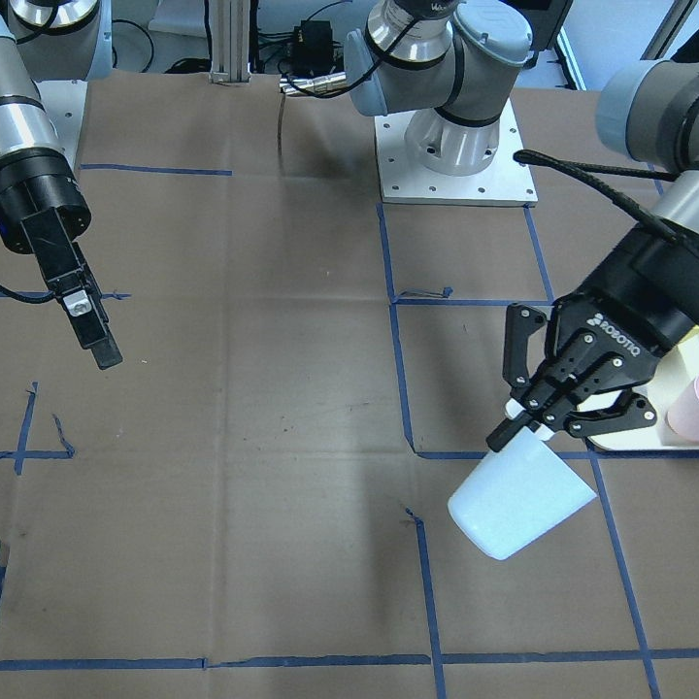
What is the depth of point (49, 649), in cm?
73.2
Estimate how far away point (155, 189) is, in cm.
106.9
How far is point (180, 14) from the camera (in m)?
2.32
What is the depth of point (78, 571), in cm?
77.3
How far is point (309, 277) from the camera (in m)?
1.00
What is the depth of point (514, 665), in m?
0.74
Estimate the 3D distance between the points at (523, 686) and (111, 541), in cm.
49.0
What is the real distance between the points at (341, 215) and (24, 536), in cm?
64.2
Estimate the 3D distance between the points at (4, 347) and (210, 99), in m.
0.56
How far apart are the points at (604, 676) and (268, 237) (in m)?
0.71
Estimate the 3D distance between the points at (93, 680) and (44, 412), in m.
0.33
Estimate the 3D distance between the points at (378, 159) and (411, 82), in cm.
18.8
